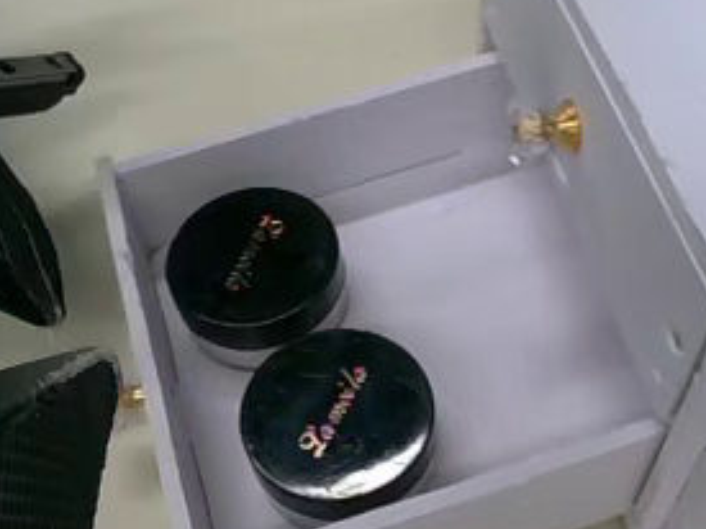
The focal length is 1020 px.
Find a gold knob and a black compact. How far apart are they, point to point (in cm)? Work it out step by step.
Gold knob: pixel (555, 129), depth ~ 26.2 cm
Black compact: pixel (340, 407), depth ~ 27.5 cm
Difference in the image plane ~ 9.2 cm
Depth difference = 27.5 - 26.2 = 1.3 cm
Total distance = sqrt(difference in the image plane**2 + depth difference**2) = sqrt(9.2**2 + 1.3**2) = 9.3 cm
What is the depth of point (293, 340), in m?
0.298
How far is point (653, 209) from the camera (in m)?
0.222
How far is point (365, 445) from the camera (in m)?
0.268
